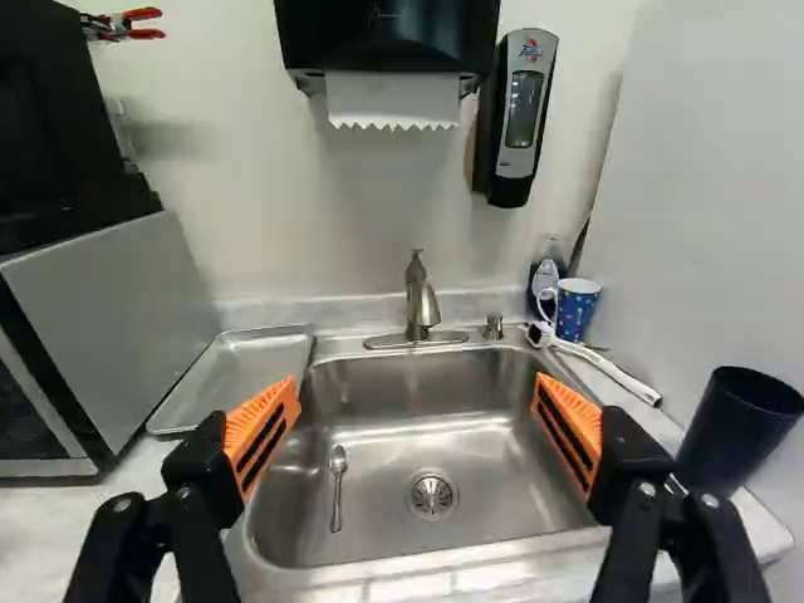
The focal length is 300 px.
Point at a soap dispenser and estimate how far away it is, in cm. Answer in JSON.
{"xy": [520, 112], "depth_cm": 55.4}
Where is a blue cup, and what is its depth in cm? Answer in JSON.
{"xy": [577, 310], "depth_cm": 67.4}
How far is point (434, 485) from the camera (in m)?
0.641
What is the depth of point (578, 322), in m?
0.689
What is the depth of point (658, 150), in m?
0.513
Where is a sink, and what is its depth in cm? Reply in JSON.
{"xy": [483, 408], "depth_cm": 77.0}
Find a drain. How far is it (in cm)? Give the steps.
Location: (432, 498)
Edge pixels: (408, 500), (456, 493)
Size in the image = √((456 − 408)² + (500 − 493)²) = 49 px
Physical size ≈ 10.2 cm
Distance from the camera = focal length × physical size ÷ size in the image = 300 × 10.2 ÷ 49 = 62.4 cm
